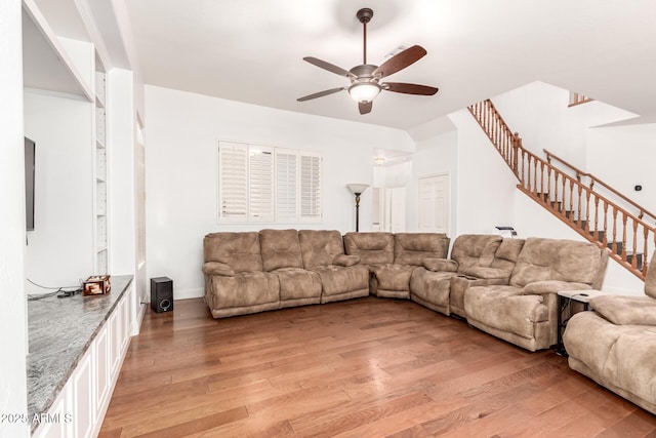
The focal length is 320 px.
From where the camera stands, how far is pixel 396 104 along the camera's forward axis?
4.96 m

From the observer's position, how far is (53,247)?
2350 mm

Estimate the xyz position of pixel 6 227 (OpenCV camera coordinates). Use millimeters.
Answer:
(-779, 20, 765)

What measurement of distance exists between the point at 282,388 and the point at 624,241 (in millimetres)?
5393

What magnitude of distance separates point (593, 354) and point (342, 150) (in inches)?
180

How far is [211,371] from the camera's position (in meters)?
2.40

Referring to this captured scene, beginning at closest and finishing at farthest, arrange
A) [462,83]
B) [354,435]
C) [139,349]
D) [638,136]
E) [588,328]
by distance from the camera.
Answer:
[354,435] → [588,328] → [139,349] → [462,83] → [638,136]

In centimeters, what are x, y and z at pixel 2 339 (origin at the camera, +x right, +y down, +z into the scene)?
(-74, 27, 72)

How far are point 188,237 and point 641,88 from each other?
6508 millimetres

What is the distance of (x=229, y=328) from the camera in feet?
10.9

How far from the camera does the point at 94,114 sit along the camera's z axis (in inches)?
97.4

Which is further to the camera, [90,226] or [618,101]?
[618,101]

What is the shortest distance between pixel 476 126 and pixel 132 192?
565 cm

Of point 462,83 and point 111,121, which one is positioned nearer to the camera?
point 111,121

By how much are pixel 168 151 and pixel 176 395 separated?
134 inches

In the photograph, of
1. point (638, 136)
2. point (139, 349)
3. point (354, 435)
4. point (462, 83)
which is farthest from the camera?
point (638, 136)

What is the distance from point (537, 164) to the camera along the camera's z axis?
6.70 meters

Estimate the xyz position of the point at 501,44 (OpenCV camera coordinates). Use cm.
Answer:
(176, -177, 321)

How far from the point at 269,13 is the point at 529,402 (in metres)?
3.54

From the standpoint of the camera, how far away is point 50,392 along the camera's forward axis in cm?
105

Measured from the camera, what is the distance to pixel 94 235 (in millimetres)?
2486

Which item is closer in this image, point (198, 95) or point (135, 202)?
point (135, 202)

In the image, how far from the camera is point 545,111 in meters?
7.10
